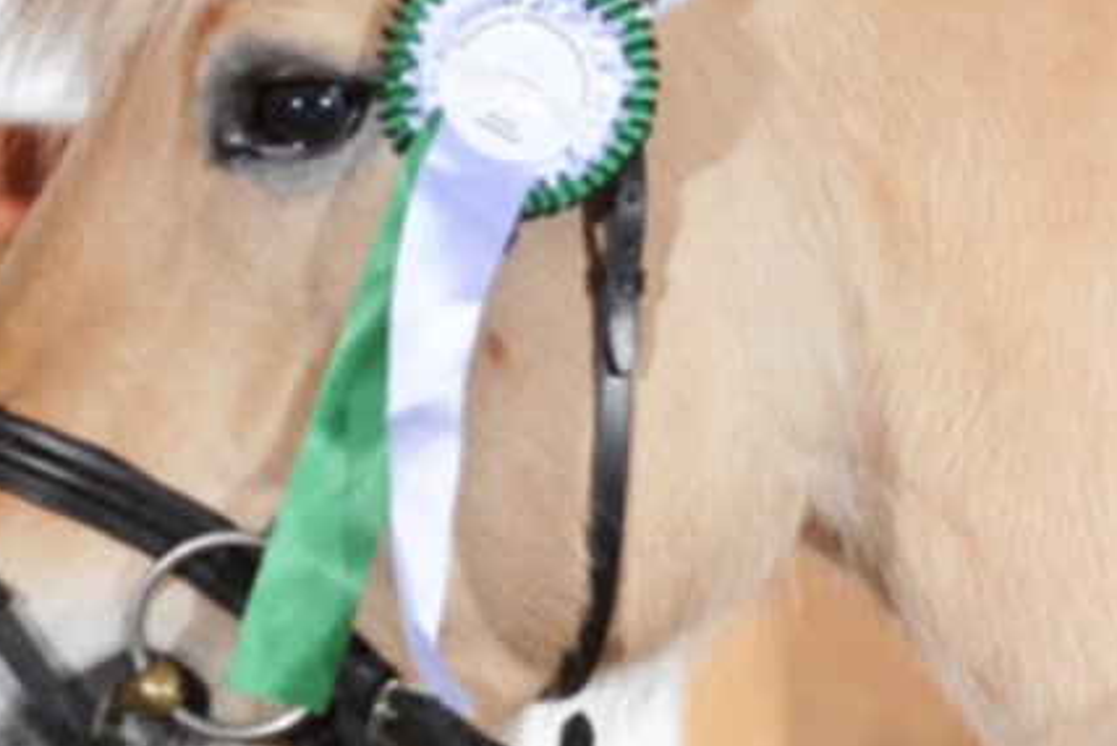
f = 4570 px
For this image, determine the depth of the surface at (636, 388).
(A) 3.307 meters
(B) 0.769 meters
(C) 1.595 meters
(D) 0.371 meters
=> (C) 1.595 meters
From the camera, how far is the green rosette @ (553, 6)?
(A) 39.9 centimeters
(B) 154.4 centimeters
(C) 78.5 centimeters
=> (B) 154.4 centimeters
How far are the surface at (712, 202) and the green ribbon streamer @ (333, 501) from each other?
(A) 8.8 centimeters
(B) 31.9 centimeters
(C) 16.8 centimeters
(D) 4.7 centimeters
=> (C) 16.8 centimeters
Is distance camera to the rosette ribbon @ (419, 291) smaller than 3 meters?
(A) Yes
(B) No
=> (A) Yes
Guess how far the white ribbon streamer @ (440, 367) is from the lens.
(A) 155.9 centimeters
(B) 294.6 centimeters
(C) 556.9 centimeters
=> (A) 155.9 centimeters
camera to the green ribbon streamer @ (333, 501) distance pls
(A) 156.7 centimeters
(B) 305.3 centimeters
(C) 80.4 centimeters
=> (A) 156.7 centimeters
